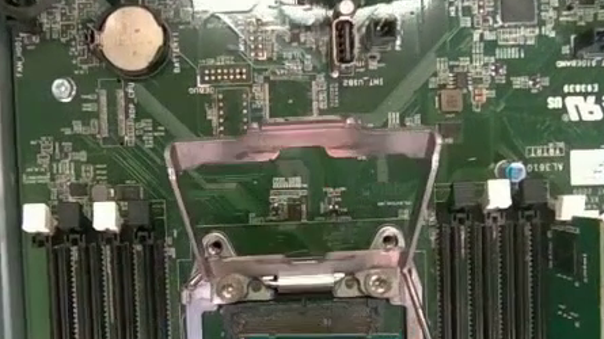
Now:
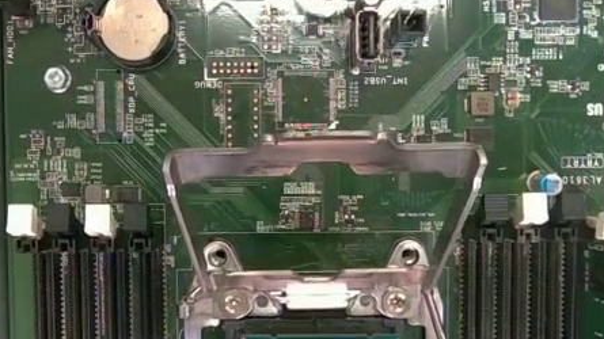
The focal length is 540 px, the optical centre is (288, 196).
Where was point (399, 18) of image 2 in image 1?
[372, 25]
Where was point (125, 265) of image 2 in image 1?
[130, 257]
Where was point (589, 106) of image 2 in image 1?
[550, 99]
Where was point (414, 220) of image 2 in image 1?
[393, 208]
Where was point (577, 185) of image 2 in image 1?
[541, 172]
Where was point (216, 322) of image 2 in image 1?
[214, 306]
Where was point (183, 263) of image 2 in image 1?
[183, 254]
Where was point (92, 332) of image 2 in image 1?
[102, 320]
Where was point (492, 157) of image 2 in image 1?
[461, 148]
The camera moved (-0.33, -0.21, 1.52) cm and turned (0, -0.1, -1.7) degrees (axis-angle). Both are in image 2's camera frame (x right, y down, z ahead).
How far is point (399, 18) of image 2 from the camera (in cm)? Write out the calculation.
Match in image 1: (372, 25)
Lens distortion: small
Without the rotation = (372, 25) rotated by (0, 0.1, 1.7) degrees = (378, 28)
Parallax in x = 378 - 399 = -21 px
Pixels from centre = 378 - 288 = 90 px
Depth = (focal length * move right - pixels from centre * move ahead) / parallax = (540 * (-0.33) - 90 * 1.52) / (-21) = (-178.2 - 136.8) / (-21) = -315 / (-21) = 15.0 cm
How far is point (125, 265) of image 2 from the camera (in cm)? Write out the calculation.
Match in image 1: (130, 257)
Lens distortion: small
Without the rotation = (130, 257) rotated by (0, 0.1, 1.7) degrees = (129, 252)
Parallax in y = 252 - 265 = -13 px
Pixels from centre = 252 - 196 = 56 px
Depth = (focal length * move down - pixels from centre * move ahead) / parallax = (540 * (-0.21) - 56 * 1.52) / (-13) = (-113.4 - 85.12) / (-13) = -198.52 / (-13) = 15.3 cm
